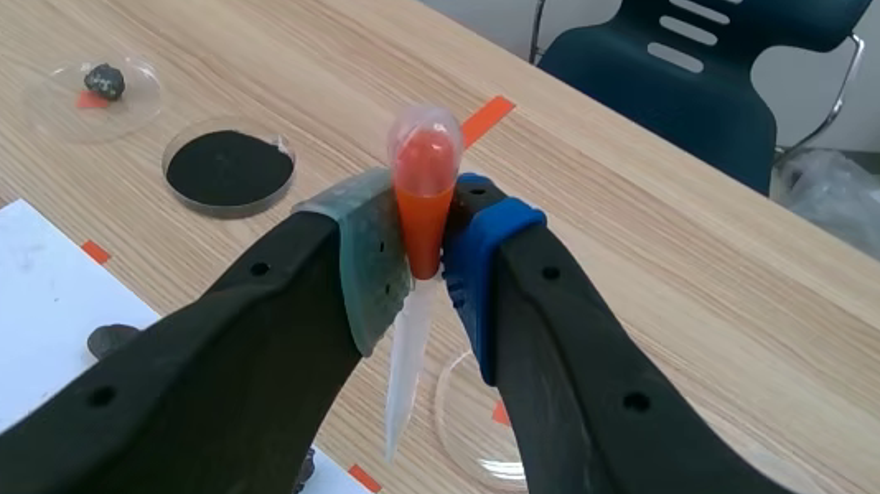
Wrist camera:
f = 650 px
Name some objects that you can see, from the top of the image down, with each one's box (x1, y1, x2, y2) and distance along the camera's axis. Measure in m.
1. clear petri dish: [23, 58, 161, 143]; 0.465 m
2. dark stone: [84, 63, 125, 100]; 0.466 m
3. black powder dish: [163, 119, 295, 219]; 0.451 m
4. blue plastic object: [443, 175, 547, 385]; 0.098 m
5. dark stone: [87, 324, 140, 361]; 0.340 m
6. clear petri dish: [435, 351, 526, 492]; 0.368 m

